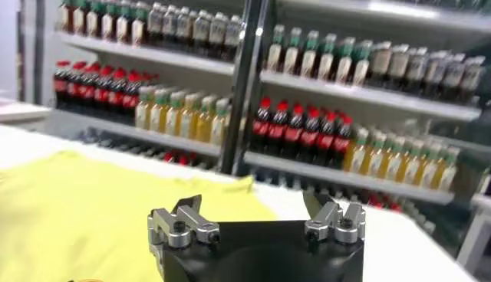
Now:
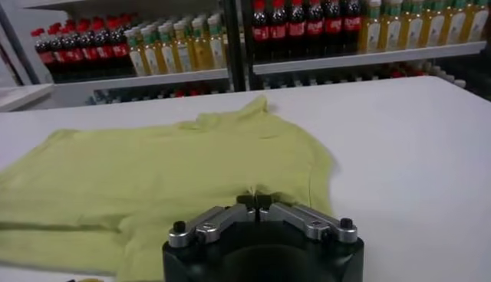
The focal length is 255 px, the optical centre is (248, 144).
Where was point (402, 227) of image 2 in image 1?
out of view
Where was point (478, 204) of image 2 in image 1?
out of view
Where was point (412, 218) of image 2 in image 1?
out of view
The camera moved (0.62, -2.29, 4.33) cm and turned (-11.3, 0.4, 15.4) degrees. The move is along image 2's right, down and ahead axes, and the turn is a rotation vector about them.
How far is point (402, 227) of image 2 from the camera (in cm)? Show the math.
Match in image 1: out of view, so can't triangulate
Estimated depth ≈ 24.6 cm
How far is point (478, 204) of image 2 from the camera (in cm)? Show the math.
Match in image 1: out of view, so can't triangulate
Estimated depth ≈ 25.9 cm
